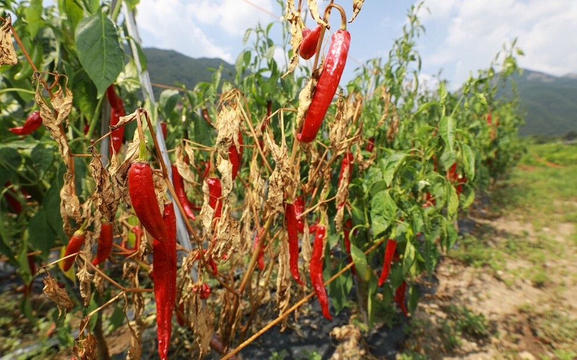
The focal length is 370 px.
What's the actual width across the hanging red pepper at [327, 81]? Use millimetres. Use a full sentence. The hanging red pepper at [327, 81] is roughly 20 millimetres across.
Teleop here, how wide is the green leaf at [99, 50] so I can set the jaws? Use millimetres. Use a full sentence. Side to side, the width of the green leaf at [99, 50] is about 50 millimetres.
which of the withered brown leaf at [57, 294] and the green leaf at [99, 50] does the camera see from farther away
Use a full sentence. Between the withered brown leaf at [57, 294] and the green leaf at [99, 50], the one lying at greater depth is the green leaf.
Is it the hanging red pepper at [327, 81] or the green leaf at [99, 50] that's larger? Use a full sentence. In actual size, the bigger of the green leaf at [99, 50] and the hanging red pepper at [327, 81] is the hanging red pepper.
Measure the withered brown leaf at [57, 294] for me, longest side. Use millimetres. Use a full sentence. In the real world, the longest dimension of the withered brown leaf at [57, 294] is about 43 millimetres.
how far the withered brown leaf at [57, 294] from the green leaf at [99, 50]
Use millimetres. Use a full sentence. The actual distance between the withered brown leaf at [57, 294] and the green leaf at [99, 50] is close to 280 millimetres.
